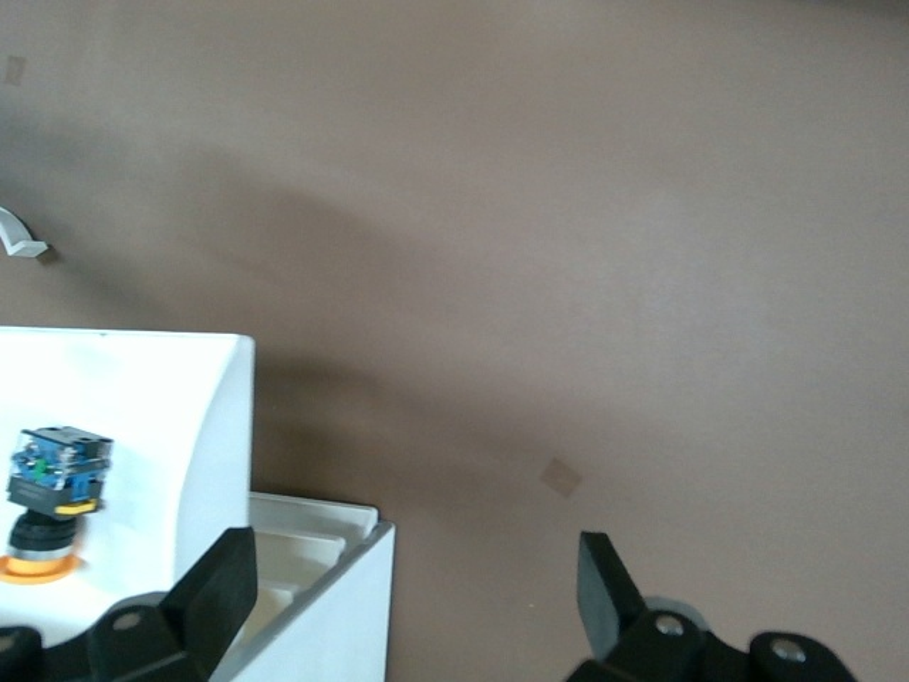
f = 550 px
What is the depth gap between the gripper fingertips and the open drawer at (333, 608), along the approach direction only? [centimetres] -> 18.6 cm.
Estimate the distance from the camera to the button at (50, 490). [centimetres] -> 28.7 cm.
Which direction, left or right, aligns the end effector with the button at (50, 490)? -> Left.
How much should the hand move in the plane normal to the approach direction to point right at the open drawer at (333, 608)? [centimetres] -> 7.1 cm left; 14.0 cm down.
